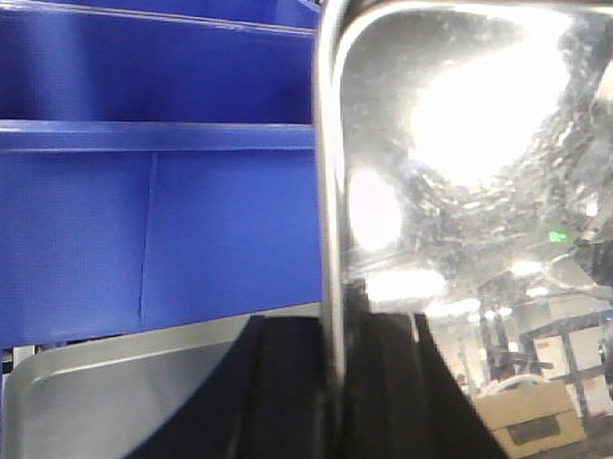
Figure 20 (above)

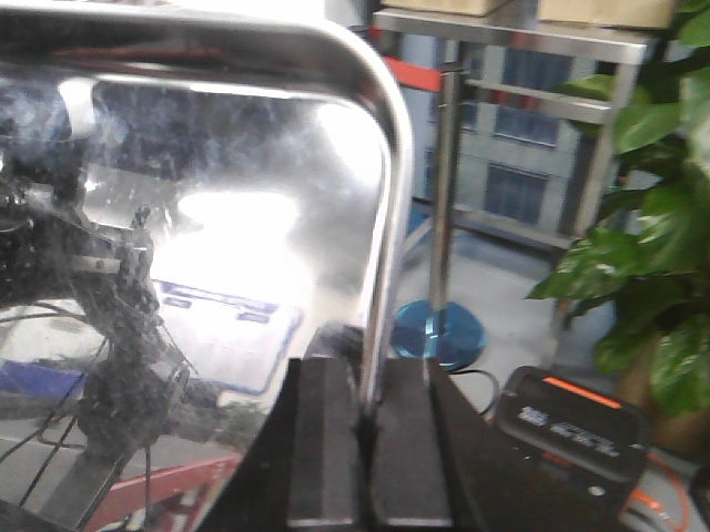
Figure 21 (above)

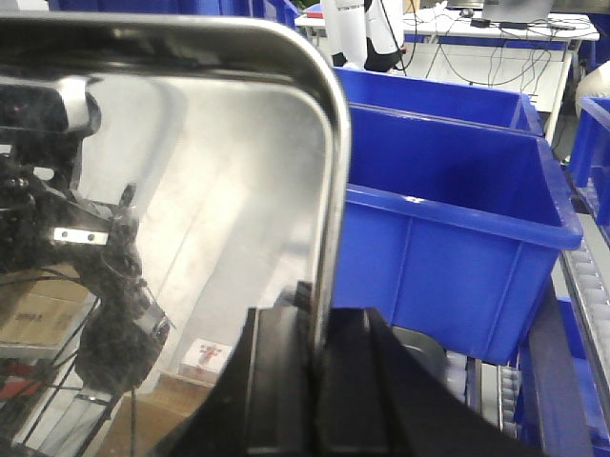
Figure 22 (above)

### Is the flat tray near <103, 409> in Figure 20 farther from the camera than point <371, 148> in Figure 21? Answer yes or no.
yes

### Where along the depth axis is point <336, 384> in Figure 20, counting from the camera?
4.0 inches

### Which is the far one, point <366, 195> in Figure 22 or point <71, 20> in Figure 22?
point <366, 195> in Figure 22

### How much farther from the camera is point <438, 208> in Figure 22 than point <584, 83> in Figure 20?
11.0 inches

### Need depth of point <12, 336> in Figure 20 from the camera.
18.3 inches

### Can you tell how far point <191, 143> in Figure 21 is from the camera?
7.3 inches

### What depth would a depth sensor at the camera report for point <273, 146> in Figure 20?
18.3 inches

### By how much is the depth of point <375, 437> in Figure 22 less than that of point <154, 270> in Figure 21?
3.8 inches

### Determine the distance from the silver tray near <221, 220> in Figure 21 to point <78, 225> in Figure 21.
1.8 inches

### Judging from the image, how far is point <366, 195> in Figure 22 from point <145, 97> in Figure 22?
12.2 inches

